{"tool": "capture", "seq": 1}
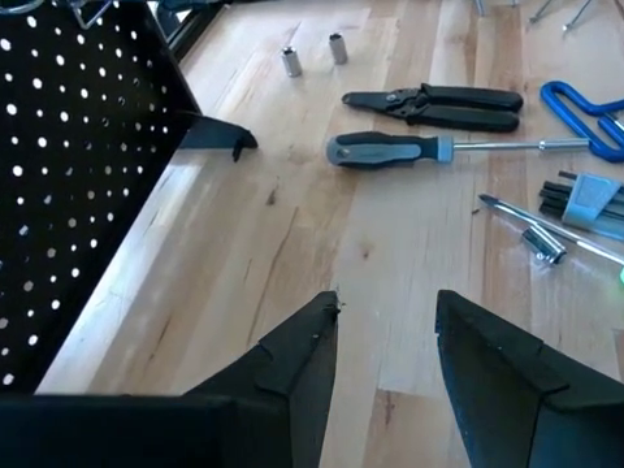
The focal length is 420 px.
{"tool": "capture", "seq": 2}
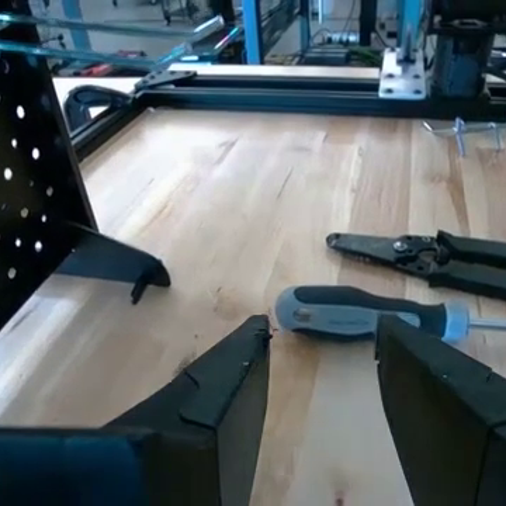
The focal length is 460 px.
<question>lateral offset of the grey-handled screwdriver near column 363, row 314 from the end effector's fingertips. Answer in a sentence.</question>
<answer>With respect to the gripper tips, the lateral displacement of the grey-handled screwdriver near column 363, row 314 is 1.2 inches to the right.</answer>
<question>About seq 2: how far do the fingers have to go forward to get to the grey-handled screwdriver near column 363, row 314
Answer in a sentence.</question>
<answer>The fingertips would draw level with the grey-handled screwdriver near column 363, row 314 after a forward move of 4.6 inches.</answer>
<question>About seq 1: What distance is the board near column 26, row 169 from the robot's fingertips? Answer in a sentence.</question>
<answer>Measured at the fingertips, my distance to the board near column 26, row 169 is 10.4 inches.</answer>
